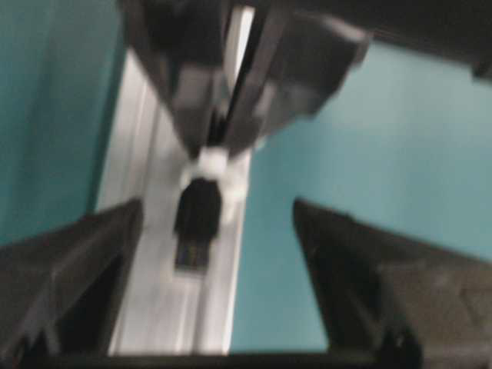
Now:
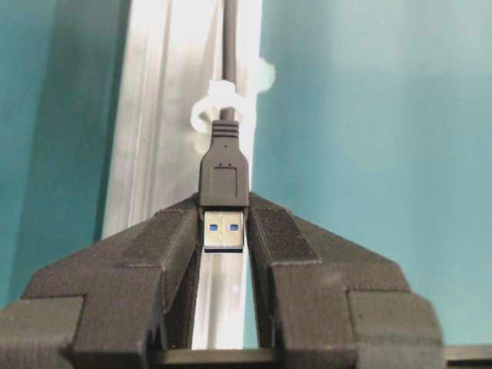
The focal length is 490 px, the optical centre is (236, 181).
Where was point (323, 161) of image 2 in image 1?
[320, 181]
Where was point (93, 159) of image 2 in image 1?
[72, 163]
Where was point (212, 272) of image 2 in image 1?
[195, 300]
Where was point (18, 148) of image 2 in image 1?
out of view
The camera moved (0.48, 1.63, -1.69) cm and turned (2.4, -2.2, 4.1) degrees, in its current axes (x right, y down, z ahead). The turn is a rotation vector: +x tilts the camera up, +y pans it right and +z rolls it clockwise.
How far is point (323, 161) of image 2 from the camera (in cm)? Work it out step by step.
Same point in image 1: (320, 181)
Lens distortion: small
Corrected for the turn = (320, 181) rotated by (-2.4, 2.2, -4.1) degrees = (340, 195)
Disparity in y = 195 - 161 = 34 px
Pixels from centre = 195 - 181 = 14 px
Depth = (focal length · move down - pixels from centre · move ahead) / disparity = (490 · 1.63 - 14 · (-1.69)) / 34 = (798.7 - (-23.66)) / 34 = 822.36 / 34 = 24.2 cm
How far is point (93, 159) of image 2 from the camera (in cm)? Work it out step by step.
Same point in image 1: (72, 163)
Lens distortion: small
Corrected for the turn = (72, 163) rotated by (-2.4, 2.2, -4.1) degrees = (93, 195)
Disparity in y = 195 - 159 = 36 px
Pixels from centre = 195 - 181 = 14 px
Depth = (focal length · move down - pixels from centre · move ahead) / disparity = (490 · 1.63 - 14 · (-1.69)) / 36 = (798.7 - (-23.66)) / 36 = 822.36 / 36 = 22.8 cm
